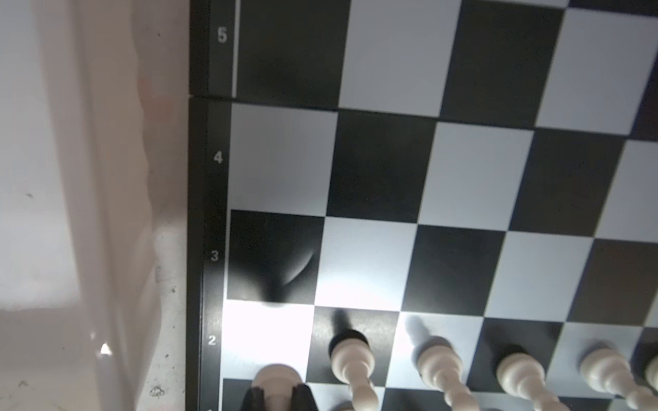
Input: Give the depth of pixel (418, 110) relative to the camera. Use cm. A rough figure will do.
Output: 11 cm
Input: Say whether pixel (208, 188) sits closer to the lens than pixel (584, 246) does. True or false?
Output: true
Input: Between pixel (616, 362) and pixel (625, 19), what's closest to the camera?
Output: pixel (625, 19)
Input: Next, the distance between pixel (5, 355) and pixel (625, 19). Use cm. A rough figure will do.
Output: 24 cm
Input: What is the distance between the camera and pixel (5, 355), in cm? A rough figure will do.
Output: 12 cm
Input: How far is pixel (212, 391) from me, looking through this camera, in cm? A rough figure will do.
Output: 13 cm
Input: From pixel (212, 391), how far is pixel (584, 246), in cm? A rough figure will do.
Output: 14 cm
